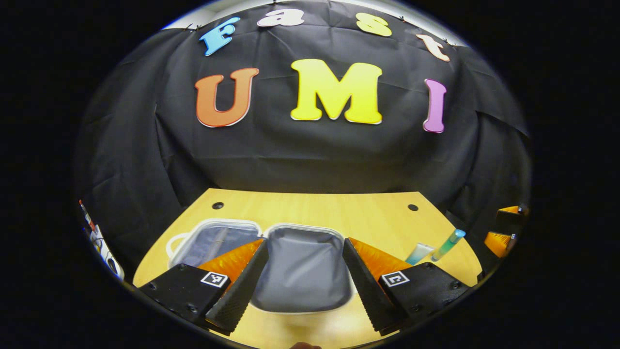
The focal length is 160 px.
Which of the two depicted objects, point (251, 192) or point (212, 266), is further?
point (251, 192)

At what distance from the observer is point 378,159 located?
1.837ft

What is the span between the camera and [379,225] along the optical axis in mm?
450

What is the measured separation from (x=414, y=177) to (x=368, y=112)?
1.323ft

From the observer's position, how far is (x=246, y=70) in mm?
412

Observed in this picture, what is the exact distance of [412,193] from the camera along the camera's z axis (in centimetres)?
62.3

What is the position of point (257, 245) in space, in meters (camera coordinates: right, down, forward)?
(-0.049, 0.075, 0.128)

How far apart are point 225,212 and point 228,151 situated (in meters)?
0.267

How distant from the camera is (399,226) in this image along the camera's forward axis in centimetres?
43.2

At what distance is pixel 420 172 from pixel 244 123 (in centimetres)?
79.8

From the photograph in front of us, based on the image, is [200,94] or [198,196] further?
[198,196]

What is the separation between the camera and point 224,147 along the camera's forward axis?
0.540 m

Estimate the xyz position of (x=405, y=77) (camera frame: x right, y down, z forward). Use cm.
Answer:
(39.0, -45.6, 40.2)

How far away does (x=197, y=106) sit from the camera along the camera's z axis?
455 millimetres

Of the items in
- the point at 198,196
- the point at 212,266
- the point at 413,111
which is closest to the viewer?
the point at 212,266

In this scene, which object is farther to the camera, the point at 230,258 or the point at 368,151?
the point at 368,151

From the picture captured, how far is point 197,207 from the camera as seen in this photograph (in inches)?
18.91

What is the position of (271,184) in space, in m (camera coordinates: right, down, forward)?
(-0.157, 0.039, 0.623)

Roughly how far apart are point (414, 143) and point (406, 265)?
2.062 feet

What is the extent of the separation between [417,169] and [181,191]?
1.174 metres

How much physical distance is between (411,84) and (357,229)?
2.226ft

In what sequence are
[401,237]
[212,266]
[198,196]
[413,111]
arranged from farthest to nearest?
[198,196] → [413,111] → [401,237] → [212,266]

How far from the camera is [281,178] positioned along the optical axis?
610 millimetres
